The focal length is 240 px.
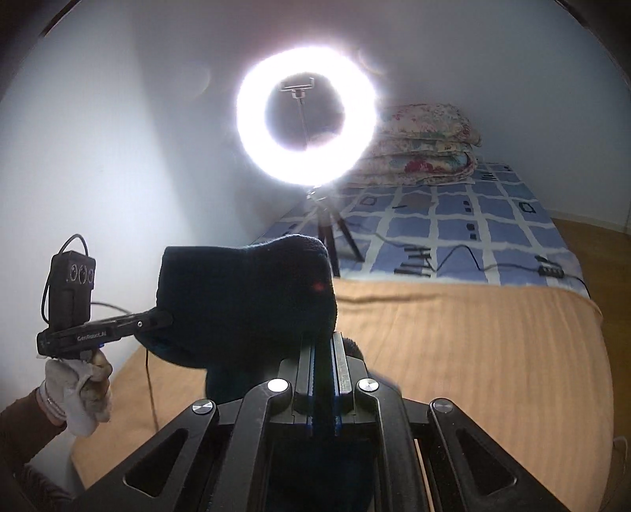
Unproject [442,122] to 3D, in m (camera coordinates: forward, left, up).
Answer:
(0.698, -0.458, 0.492)

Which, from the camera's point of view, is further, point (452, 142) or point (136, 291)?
point (452, 142)

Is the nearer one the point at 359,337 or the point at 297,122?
the point at 359,337

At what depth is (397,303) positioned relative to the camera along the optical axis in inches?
16.10

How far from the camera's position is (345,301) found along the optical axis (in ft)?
1.479

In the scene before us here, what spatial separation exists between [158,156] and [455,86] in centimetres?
142.8

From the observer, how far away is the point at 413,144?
0.808 metres

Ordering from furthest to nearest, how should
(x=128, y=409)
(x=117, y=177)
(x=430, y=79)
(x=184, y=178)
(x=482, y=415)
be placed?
(x=430, y=79) → (x=184, y=178) → (x=117, y=177) → (x=128, y=409) → (x=482, y=415)

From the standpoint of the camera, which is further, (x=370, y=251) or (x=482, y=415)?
(x=370, y=251)

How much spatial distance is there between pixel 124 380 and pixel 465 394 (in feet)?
2.309

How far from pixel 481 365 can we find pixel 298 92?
600 mm

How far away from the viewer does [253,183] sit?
873mm

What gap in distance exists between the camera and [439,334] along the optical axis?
12.92 inches

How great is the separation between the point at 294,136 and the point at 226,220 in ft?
1.367

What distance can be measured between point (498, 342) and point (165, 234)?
0.807 metres

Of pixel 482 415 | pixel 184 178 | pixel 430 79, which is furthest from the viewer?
pixel 430 79

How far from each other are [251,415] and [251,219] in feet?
2.866

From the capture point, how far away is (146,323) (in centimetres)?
20.4

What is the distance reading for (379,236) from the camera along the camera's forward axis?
0.645 metres

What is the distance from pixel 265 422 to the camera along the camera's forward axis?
0.182 ft

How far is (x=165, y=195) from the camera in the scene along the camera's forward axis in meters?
0.589

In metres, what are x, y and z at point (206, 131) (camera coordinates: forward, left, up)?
(0.668, 0.356, 0.413)

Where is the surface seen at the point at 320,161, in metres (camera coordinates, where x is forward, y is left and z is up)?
(0.488, -0.011, 0.199)
